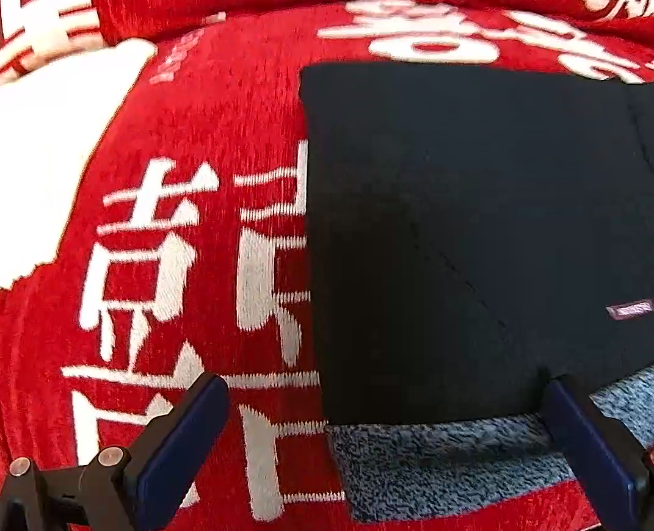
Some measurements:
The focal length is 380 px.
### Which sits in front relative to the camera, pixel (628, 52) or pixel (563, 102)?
pixel (563, 102)

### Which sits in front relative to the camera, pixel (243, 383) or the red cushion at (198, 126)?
pixel (243, 383)

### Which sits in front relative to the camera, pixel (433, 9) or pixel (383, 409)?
pixel (383, 409)

